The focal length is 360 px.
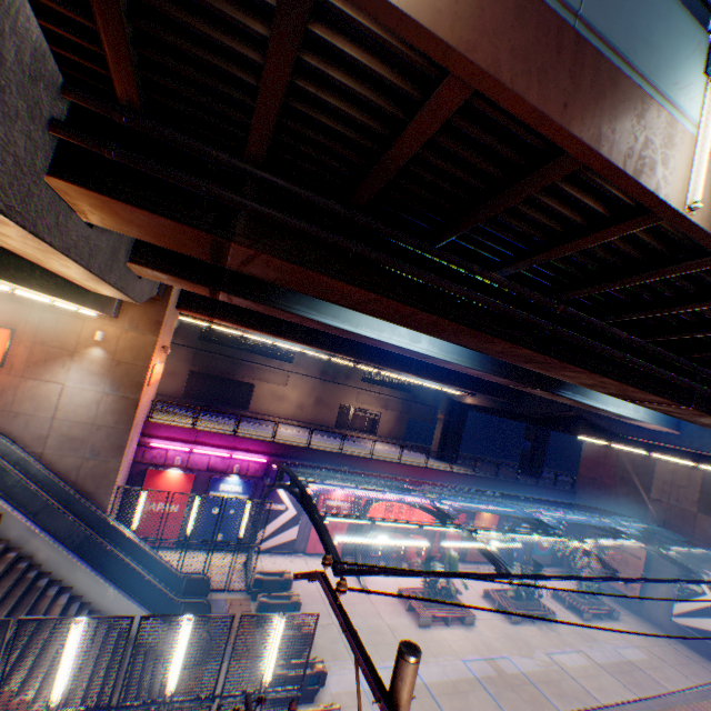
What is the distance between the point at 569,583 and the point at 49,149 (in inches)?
1601

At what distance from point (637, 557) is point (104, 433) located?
37878 millimetres

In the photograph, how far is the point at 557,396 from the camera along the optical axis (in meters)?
17.0

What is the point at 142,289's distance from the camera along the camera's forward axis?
12516mm

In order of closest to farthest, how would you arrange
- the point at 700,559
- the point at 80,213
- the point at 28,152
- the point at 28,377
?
the point at 28,152
the point at 80,213
the point at 28,377
the point at 700,559

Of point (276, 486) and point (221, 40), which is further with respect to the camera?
point (276, 486)

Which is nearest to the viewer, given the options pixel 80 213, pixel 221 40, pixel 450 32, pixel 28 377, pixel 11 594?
pixel 450 32

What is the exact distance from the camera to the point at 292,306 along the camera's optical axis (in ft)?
38.5

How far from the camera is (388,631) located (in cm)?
1859

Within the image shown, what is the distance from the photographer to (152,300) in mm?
16875

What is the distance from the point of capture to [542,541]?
108ft

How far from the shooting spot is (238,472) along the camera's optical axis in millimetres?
22531

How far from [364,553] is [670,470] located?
25.1 meters

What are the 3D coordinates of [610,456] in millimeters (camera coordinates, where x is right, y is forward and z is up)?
(23331, 32531, -9200)

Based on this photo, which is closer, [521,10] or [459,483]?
[521,10]

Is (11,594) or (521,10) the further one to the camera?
(11,594)

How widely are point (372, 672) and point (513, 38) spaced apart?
6279 mm

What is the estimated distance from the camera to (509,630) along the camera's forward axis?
21375 millimetres

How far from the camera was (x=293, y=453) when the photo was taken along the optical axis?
78.5ft

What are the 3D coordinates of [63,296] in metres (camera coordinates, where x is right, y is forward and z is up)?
(-8.25, 10.05, 1.68)

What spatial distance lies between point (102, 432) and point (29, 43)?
1623 centimetres

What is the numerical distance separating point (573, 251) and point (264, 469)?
21604 mm

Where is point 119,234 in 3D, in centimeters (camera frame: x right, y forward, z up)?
(-566, 852, 289)
